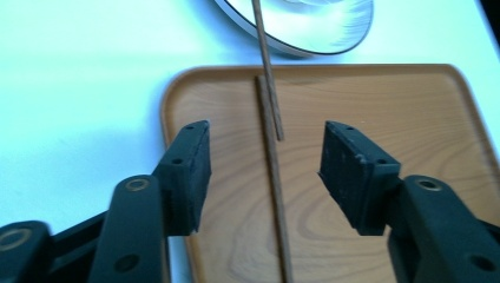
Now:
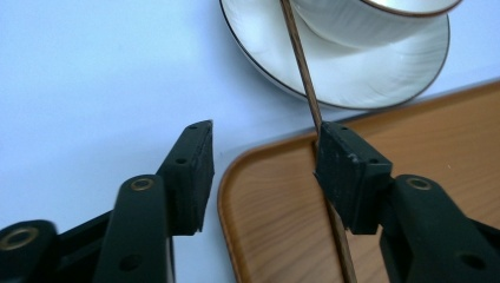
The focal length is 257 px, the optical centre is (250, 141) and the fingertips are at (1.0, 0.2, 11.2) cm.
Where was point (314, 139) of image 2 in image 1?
[257, 73]
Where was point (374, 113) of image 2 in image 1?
[310, 65]
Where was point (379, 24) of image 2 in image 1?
out of view
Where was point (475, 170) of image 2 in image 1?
[382, 128]
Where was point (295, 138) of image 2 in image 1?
[238, 67]
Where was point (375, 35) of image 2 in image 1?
out of view
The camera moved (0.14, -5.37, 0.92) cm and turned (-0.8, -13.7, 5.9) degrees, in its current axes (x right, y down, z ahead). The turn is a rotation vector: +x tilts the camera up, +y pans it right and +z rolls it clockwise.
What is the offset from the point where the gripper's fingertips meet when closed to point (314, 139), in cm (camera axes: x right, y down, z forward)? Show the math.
In image 1: (257, 73)
Lens distortion: small
Corrected for the turn = (257, 73) rotated by (0.8, 13.7, -5.9) degrees = (313, 63)
Disparity in y = 63 - 139 = -76 px
Pixels from centre = 63 - 141 = -78 px
Depth = (focal length · move down - pixels from centre · move ahead) / disparity = (257 · (-5.37) - (-78) · 0.92) / (-76) = (-1380.09 - (-71.76)) / (-76) = -1308.33 / (-76) = 17.2 cm
Right of the camera = (x - centre x) · depth / focal length = (314 - 250) · 17.2 / 257 = 4.3 cm
Down from the camera = (y - centre y) · depth / focal length = (139 - 141) · 17.2 / 257 = -0.1 cm
From the fingertips = (right, down, depth) - fingertips = (4.3, -0.1, 17.2) - (1.0, 0.2, 11.2) = (3.3, -0.3, 6.0) cm
Between the fingers? no
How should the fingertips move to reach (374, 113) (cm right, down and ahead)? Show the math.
In image 1: (310, 65)
Lens distortion: small
Corrected for the turn = (310, 65) rotated by (0.8, 13.7, -5.9) degrees = (371, 45)
Disparity in y = 45 - 113 = -68 px
Pixels from centre = 45 - 141 = -96 px
Depth = (focal length · move down - pixels from centre · move ahead) / disparity = (257 · (-5.37) - (-96) · 0.92) / (-68) = (-1380.09 - (-88.32)) / (-68) = -1291.77 / (-68) = 19.0 cm
Right of the camera = (x - centre x) · depth / focal length = (374 - 250) · 19.0 / 257 = 9.2 cm
Down from the camera = (y - centre y) · depth / focal length = (113 - 141) · 19.0 / 257 = -2.1 cm
From the fingertips = (right, down, depth) - fingertips = (9.2, -2.1, 19.0) - (1.0, 0.2, 11.2) = (8.2, -2.3, 7.8) cm
Between the fingers? no
